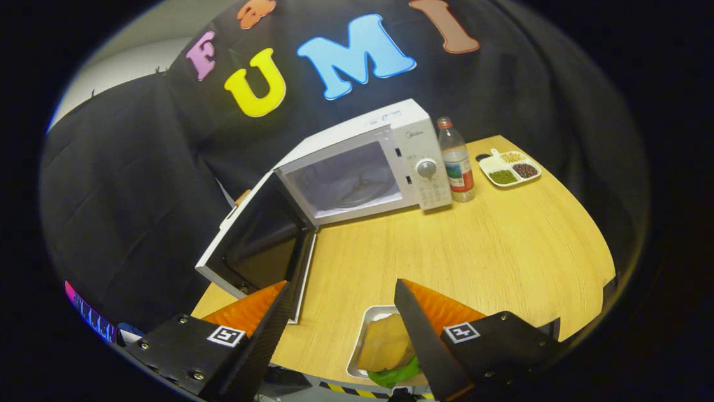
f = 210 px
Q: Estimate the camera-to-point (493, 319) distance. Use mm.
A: 66 millimeters
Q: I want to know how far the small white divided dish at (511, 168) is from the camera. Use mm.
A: 422 millimeters
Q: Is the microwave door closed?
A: No, the microwave door is open.
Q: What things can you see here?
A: Microwave, plastic bottle, divided dish, tray of food, table, colorful letters, gripper fingers
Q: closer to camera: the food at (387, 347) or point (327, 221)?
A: the food at (387, 347)
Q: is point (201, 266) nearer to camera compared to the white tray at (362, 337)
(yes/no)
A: yes
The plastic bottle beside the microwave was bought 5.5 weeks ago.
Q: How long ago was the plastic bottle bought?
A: 5.5 weeks ago
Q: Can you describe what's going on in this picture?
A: A gripper with orange-lined fingers is over a tray of food on a wooden table, facing a white microwave, with a bottle and a divided dish nearby and colorful letters on a dark backdrop.
